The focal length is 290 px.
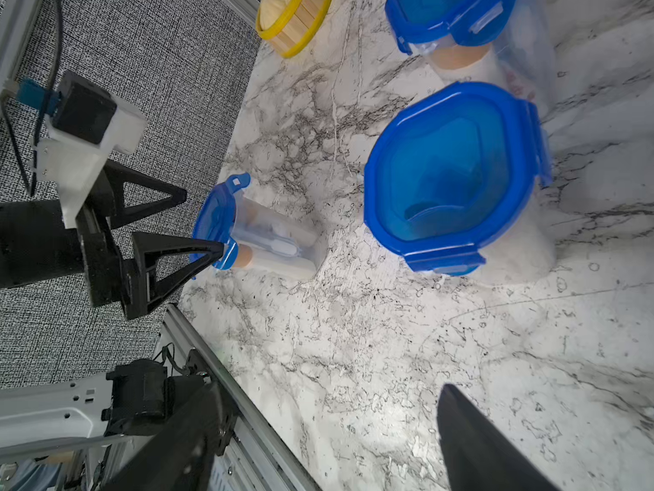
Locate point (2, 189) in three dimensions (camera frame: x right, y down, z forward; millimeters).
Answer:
(-590, -94, 529)

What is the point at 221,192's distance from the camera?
297mm

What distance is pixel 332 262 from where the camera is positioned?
0.382m

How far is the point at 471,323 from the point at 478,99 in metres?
0.178

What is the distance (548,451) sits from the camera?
199 mm

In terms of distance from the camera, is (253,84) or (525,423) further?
(253,84)

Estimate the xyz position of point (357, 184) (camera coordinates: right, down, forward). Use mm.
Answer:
(40, -76, 384)

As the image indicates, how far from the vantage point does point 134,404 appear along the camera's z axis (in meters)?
0.410

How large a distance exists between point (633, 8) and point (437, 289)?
25.6cm

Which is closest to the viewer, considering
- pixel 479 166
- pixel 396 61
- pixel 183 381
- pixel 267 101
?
pixel 479 166

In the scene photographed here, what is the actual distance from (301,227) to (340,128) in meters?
0.162

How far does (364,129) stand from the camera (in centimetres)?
39.8

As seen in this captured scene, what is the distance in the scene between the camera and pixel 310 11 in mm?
524

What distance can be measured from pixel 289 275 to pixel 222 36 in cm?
68.8

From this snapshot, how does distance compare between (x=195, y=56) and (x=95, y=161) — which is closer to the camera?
(x=95, y=161)

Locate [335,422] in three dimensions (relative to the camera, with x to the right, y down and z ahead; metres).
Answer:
(0.009, 0.181, 0.324)

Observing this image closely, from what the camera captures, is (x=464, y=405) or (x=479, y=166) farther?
(x=479, y=166)

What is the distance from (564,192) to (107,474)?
39.62 inches

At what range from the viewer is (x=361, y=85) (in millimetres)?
424

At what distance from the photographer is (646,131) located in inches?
7.81

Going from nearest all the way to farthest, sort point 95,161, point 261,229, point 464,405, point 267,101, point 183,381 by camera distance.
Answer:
point 464,405 → point 95,161 → point 261,229 → point 183,381 → point 267,101

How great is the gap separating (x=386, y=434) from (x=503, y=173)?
0.253 meters

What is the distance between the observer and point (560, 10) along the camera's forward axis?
0.834 feet
